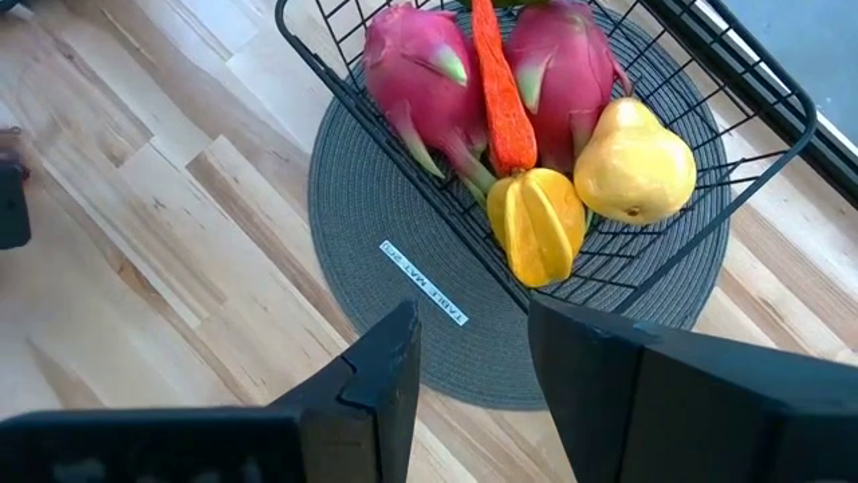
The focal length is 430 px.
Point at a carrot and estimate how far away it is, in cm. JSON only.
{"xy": [511, 129], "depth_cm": 30.2}
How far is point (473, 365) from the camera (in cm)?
37.2
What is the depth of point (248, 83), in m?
0.394
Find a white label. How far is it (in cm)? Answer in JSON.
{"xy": [389, 248], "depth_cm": 37.9}
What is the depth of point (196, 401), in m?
0.363
